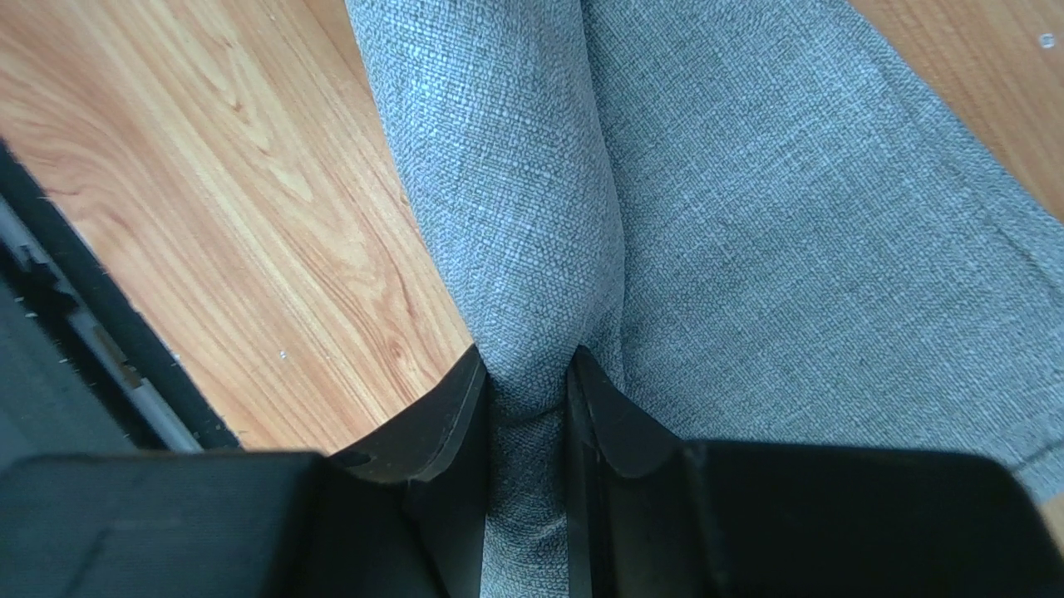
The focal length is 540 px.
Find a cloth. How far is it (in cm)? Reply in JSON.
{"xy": [715, 204], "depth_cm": 13.9}
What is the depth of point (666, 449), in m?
0.08
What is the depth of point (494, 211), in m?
0.11
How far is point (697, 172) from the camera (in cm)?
13.8
